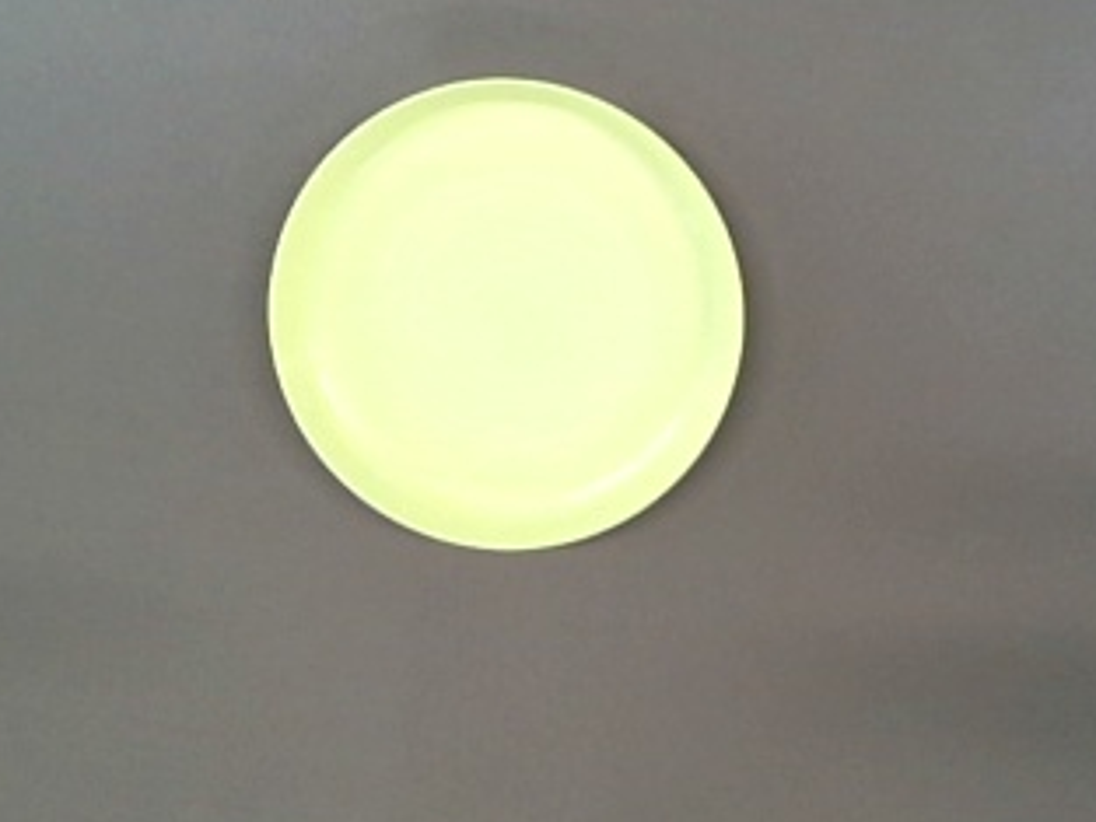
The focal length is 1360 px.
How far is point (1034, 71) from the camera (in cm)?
52.1
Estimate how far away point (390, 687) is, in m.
0.562
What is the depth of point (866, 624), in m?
0.554
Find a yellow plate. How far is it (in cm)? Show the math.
Location: (502, 295)
Endpoints: (271, 314), (740, 314)
Size in pixels = 740 − 271 = 469 px
Physical size ≈ 18.3 cm
Distance = focal length × physical size / size in pixels = 1360 × 18.3 / 469 = 53.1 cm
